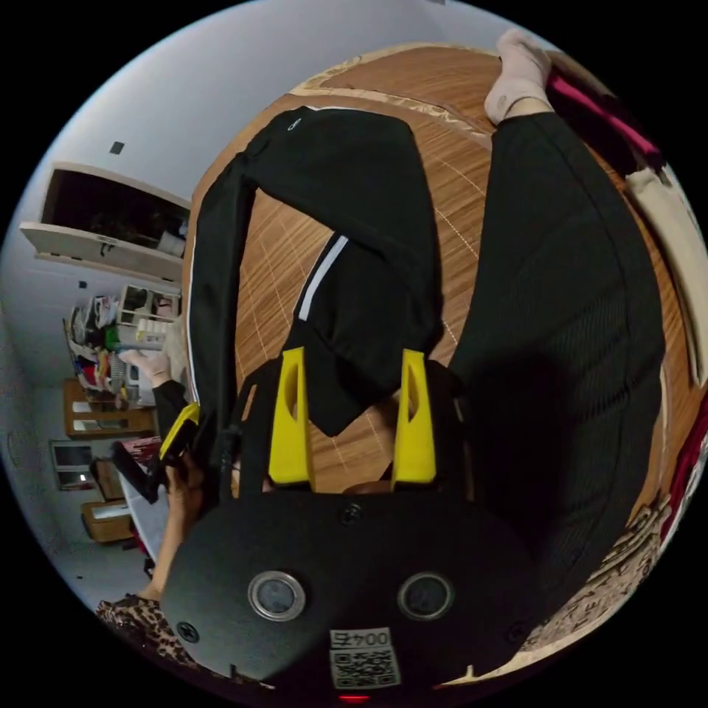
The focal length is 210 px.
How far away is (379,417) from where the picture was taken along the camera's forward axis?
0.721 ft

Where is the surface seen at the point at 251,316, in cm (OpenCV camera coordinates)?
(-18.2, -7.1, 32.9)

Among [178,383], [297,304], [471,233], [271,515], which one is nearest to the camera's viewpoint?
[271,515]

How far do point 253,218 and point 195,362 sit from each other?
0.361 meters

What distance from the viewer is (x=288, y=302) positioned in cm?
28.9

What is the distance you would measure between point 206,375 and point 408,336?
42.0cm

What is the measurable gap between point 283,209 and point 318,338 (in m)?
0.282

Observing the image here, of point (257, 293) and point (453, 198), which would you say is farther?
point (257, 293)

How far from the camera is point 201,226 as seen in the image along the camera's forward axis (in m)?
0.463

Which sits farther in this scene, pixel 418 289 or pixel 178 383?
pixel 178 383

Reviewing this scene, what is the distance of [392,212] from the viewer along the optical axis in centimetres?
21.6

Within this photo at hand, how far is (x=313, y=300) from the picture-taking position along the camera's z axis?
0.785 feet

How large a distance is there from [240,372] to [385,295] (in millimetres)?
286

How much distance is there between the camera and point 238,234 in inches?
14.12

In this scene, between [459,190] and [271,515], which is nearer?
[271,515]

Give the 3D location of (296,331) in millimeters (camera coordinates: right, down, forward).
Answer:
(-77, -34, 260)

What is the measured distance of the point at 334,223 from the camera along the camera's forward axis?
0.253 metres

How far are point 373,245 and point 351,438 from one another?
22.9cm

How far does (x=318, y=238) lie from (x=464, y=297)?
0.218m

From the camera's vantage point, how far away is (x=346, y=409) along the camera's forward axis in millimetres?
233

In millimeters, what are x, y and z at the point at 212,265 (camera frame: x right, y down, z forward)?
(-350, -226, 402)

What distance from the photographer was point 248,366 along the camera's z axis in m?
0.325

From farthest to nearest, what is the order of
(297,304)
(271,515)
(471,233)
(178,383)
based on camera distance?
(178,383) → (297,304) → (471,233) → (271,515)
